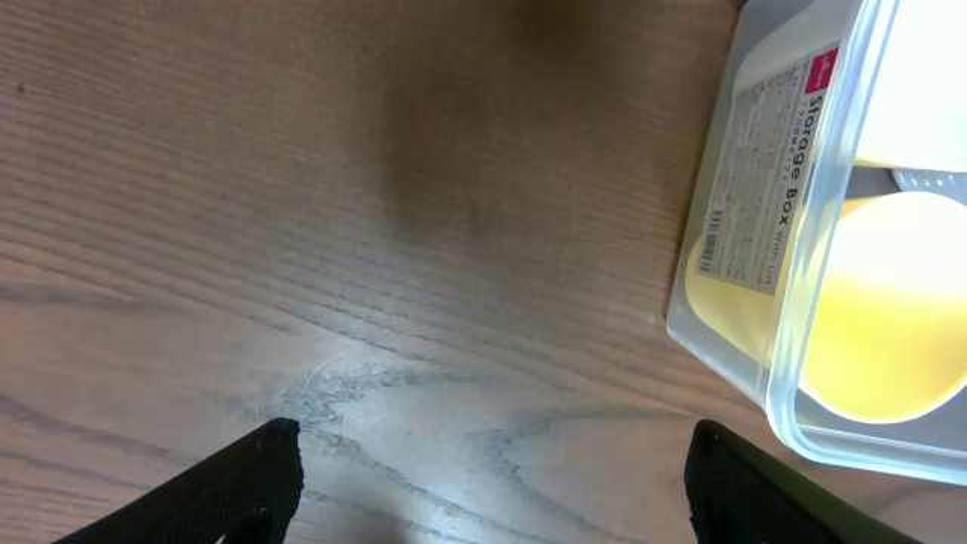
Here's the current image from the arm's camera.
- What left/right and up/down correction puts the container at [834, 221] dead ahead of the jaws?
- Right by 10 cm, up by 3 cm
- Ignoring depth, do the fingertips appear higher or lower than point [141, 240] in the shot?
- Lower
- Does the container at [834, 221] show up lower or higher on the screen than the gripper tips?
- Higher
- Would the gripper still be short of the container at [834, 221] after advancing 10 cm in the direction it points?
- Nope
